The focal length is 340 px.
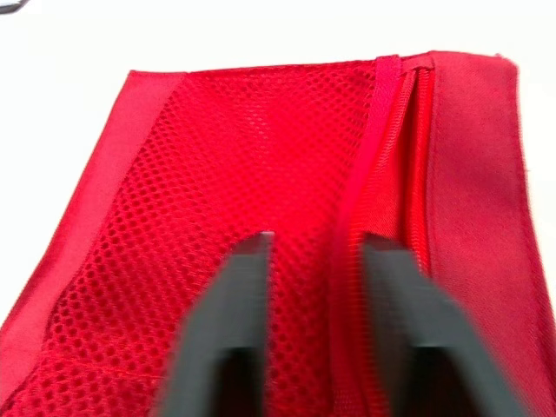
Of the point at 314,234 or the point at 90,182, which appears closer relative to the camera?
the point at 314,234

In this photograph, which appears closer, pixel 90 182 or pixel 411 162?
pixel 411 162

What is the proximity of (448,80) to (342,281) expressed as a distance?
0.08m

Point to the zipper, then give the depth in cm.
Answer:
(409, 130), 11.7 cm

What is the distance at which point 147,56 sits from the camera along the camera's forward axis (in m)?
0.22

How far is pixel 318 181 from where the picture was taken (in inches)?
4.60

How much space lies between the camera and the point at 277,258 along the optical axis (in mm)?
104

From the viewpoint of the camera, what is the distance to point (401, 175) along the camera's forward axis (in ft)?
0.37

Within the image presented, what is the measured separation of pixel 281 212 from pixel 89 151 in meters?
0.12

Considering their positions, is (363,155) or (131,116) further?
(131,116)

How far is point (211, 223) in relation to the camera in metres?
0.12

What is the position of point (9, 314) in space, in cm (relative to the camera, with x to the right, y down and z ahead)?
(-9.2, 3.5, 11.4)

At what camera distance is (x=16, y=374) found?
0.339 feet

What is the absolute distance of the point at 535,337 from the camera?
8.5 centimetres

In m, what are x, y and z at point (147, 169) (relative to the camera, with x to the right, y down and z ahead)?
(-0.053, -0.016, 0.134)

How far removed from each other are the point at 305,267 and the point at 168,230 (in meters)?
0.05

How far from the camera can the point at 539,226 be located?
0.360 ft

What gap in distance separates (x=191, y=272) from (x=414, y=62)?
0.11 m
